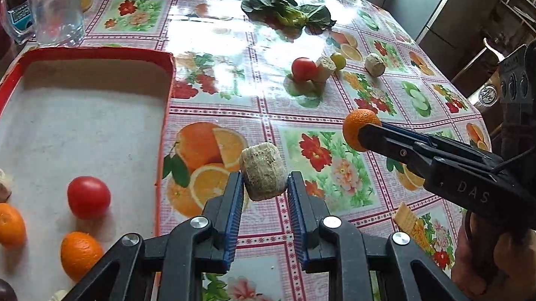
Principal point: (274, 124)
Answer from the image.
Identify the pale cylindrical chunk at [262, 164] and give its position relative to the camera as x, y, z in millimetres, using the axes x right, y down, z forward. (-1, 24, 118)
